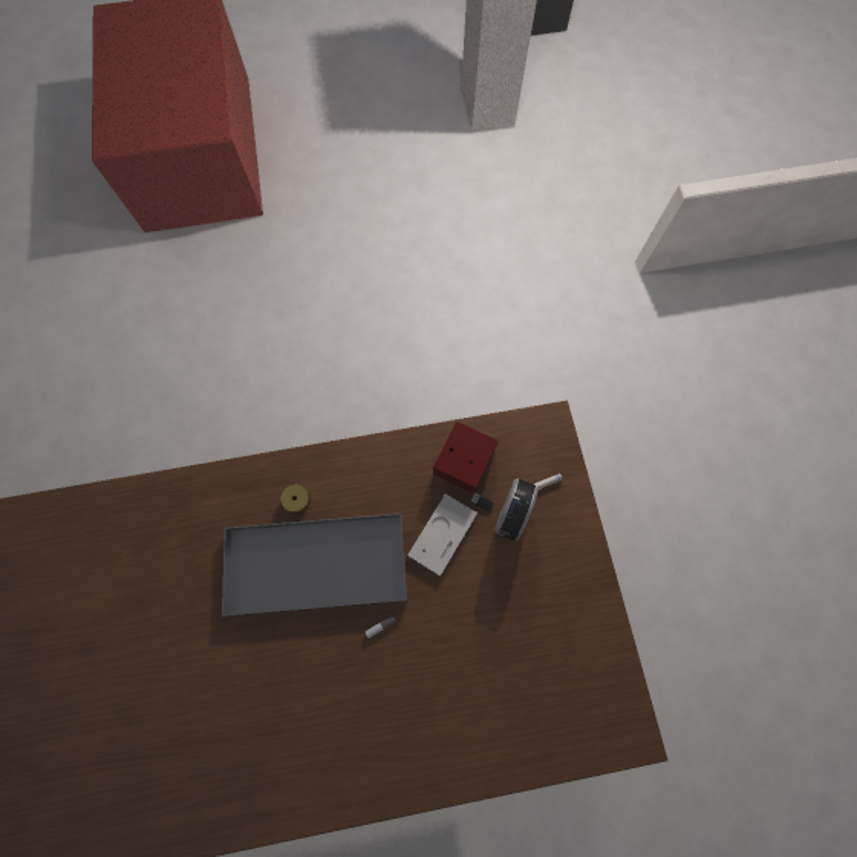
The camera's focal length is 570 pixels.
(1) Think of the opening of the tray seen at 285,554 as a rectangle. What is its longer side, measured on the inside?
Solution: 25 cm
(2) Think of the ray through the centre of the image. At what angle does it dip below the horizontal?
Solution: 71°
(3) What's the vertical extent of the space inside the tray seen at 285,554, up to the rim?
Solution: 2 cm
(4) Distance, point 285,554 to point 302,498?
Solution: 9 cm
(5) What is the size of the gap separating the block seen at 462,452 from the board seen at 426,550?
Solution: 2 cm
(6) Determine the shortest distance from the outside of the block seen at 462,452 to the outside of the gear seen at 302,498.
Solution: 19 cm
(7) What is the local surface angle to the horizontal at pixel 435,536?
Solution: 7°
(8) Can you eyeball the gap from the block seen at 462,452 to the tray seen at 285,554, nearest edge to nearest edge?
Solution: 8 cm
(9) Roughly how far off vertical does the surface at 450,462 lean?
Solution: 90°
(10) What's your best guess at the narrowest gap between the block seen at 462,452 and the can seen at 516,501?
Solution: 4 cm
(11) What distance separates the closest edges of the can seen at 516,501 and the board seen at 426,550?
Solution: 3 cm
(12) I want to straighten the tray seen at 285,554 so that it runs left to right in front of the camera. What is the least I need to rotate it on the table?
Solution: 5°
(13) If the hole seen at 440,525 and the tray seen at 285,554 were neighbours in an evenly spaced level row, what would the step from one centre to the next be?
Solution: 19 cm
